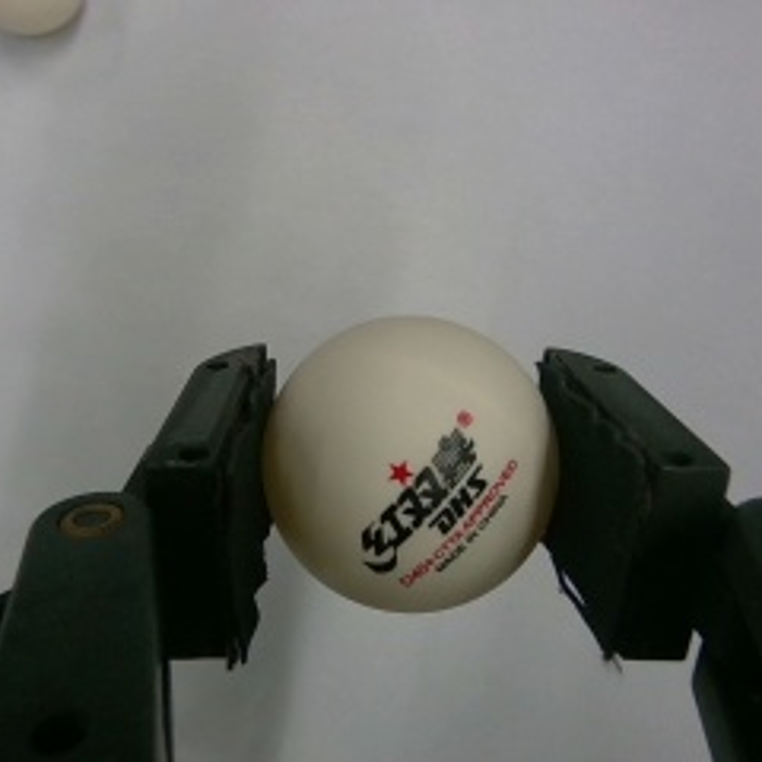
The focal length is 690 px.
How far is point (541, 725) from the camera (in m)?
0.211
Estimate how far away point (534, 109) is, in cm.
22.1
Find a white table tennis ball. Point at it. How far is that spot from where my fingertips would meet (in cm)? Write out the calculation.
Where the fingertips would meet: at (398, 427), depth ≈ 11.4 cm
White table tennis ball: at (407, 468), depth ≈ 7.1 cm
Ahead = object depth - fingertip depth = 7.1 - 11.4 = -4.3 cm
Right of the fingertips ≈ -0.3 cm
Down from the fingertips ≈ 0.1 cm
Straight-line distance = √(ahead² + right² + down²) = √((-4.3)² + (-0.3)² + 0.1²) = 4.3 cm
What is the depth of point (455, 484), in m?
0.071
